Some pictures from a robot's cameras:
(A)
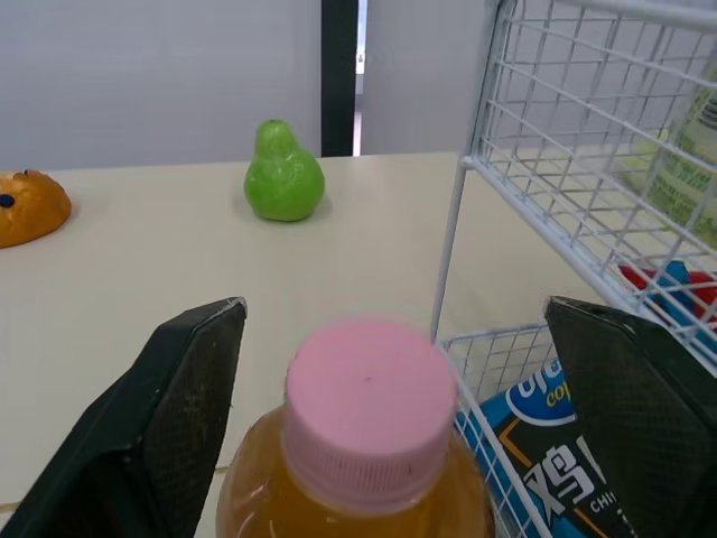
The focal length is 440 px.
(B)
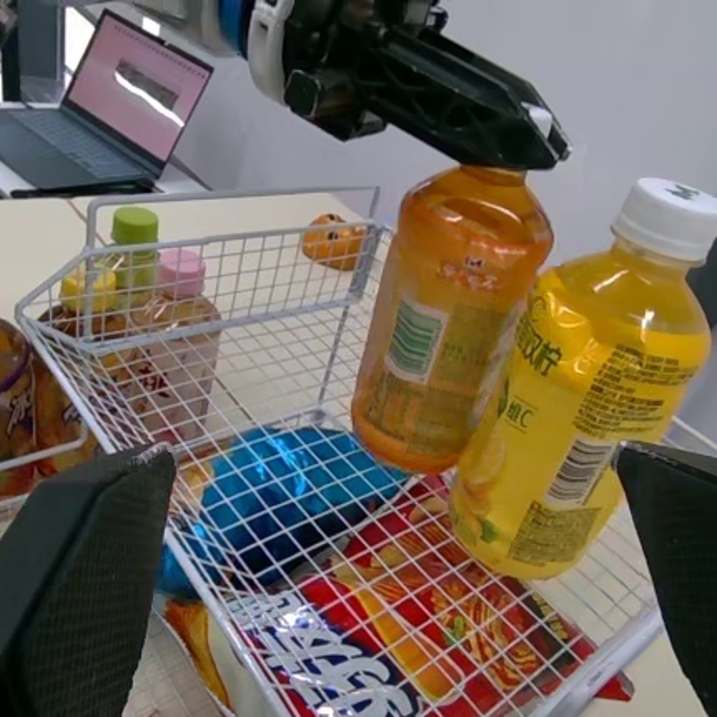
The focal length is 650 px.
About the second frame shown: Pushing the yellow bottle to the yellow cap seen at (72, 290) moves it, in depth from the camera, farther
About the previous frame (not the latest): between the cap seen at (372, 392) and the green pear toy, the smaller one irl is the cap.
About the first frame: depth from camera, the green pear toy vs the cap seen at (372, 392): farther
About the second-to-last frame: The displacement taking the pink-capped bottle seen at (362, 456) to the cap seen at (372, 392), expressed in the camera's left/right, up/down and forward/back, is 0.2cm to the right, 0.7cm up and 0.7cm forward.
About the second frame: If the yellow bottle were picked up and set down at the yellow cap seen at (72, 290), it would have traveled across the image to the left.
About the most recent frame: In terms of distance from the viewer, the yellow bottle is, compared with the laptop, closer.
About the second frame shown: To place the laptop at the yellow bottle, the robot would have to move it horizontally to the right in the image.
